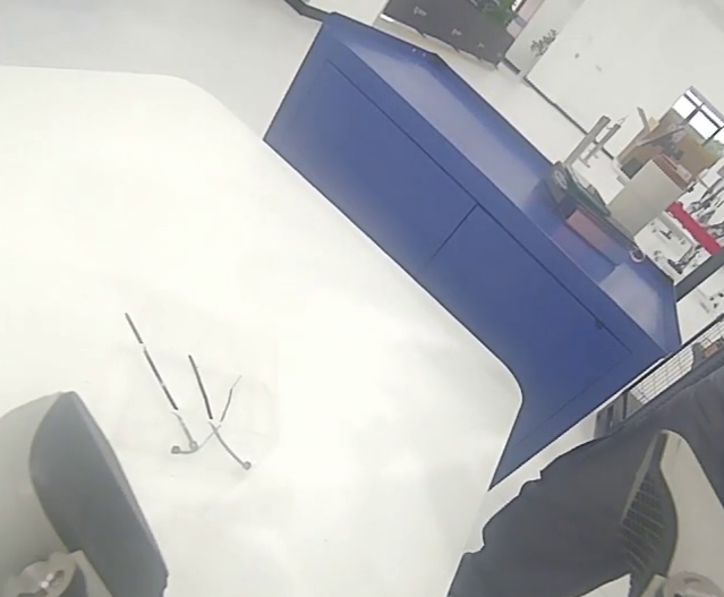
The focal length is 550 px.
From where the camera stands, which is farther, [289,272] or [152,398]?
[289,272]

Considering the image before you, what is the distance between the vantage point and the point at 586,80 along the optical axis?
588.7cm

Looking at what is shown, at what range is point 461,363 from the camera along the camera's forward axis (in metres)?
0.634

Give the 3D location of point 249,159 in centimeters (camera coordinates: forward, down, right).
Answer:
(70.0, -16.4, -13.4)

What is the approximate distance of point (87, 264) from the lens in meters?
0.415

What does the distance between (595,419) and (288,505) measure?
2385mm

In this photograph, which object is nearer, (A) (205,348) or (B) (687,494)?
(B) (687,494)

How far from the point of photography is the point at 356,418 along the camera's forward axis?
1.492 feet

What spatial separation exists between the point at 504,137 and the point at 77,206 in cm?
76.6

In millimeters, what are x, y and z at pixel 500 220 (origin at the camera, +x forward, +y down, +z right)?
(735, -100, 181)

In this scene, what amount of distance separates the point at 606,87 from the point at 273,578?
21.219 feet

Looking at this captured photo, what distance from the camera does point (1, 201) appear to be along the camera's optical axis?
41.3 centimetres

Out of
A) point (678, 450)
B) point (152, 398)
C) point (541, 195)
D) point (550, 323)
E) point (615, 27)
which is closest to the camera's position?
point (678, 450)

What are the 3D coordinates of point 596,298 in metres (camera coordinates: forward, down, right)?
(0.700, -0.001, 0.303)

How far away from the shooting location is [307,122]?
81.7 centimetres

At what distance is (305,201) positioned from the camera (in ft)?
2.318

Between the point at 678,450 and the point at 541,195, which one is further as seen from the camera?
the point at 541,195

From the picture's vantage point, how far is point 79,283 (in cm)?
39.7

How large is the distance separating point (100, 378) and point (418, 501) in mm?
251

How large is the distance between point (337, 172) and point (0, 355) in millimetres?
561

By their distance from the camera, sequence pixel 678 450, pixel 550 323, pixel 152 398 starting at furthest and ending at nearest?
pixel 550 323, pixel 152 398, pixel 678 450

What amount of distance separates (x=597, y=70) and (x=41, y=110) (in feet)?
20.646

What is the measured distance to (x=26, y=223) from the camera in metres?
0.410
